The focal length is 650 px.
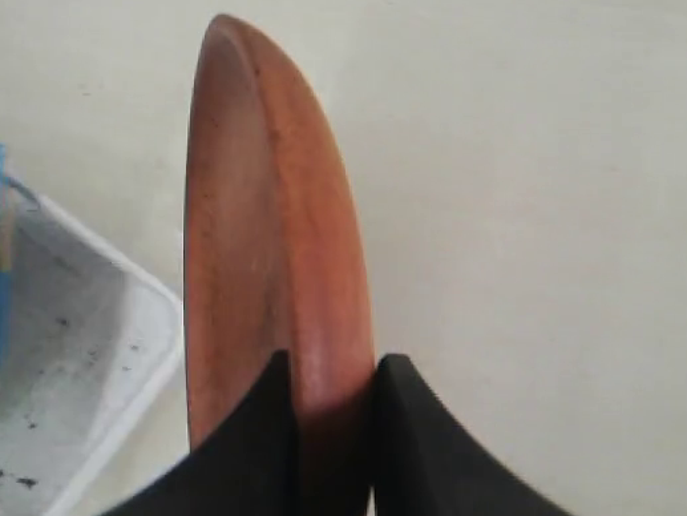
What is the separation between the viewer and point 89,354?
0.336 m

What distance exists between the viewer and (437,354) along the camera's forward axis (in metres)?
0.344

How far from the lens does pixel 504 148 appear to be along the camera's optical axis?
35.8 centimetres

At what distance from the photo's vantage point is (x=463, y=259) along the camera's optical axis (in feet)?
1.150

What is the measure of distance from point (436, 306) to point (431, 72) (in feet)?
0.423

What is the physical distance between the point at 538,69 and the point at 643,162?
0.248 feet

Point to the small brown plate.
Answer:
(273, 209)

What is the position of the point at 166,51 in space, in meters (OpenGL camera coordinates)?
(-0.098, 0.115, -0.358)

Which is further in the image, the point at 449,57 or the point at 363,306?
the point at 449,57

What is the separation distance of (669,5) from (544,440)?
249mm

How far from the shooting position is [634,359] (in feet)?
1.142

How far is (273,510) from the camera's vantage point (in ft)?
0.229

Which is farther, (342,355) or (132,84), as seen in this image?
(132,84)

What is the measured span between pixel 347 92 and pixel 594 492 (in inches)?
9.58

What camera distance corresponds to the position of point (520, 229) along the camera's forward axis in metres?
0.354

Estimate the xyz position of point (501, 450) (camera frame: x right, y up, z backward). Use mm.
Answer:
(80, -97, -341)

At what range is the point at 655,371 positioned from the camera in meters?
0.348
